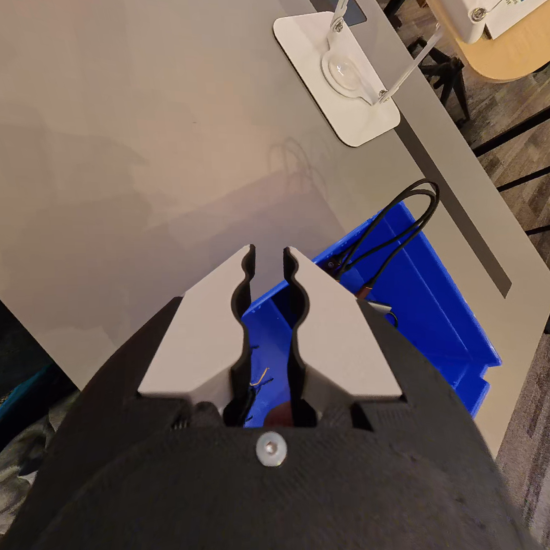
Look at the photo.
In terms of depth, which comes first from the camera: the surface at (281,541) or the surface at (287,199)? the surface at (281,541)
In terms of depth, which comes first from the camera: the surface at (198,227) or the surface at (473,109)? the surface at (198,227)
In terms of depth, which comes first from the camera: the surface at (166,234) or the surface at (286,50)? the surface at (166,234)
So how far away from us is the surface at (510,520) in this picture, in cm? 4.6 centimetres
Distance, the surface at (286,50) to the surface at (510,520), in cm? 50.8 centimetres
